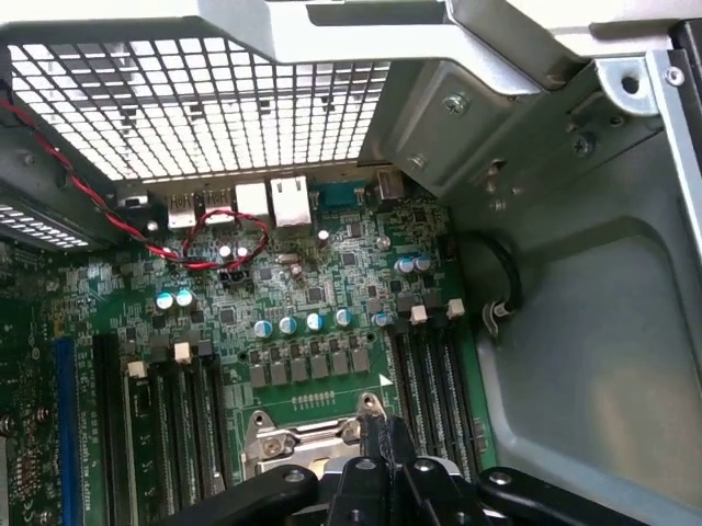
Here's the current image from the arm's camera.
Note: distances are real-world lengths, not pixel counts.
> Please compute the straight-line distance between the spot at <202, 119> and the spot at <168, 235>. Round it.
9 centimetres
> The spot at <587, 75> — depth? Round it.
11 centimetres
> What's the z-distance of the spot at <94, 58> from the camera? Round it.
12 centimetres
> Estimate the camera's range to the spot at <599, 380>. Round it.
15 centimetres
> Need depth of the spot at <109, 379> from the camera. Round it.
20 centimetres
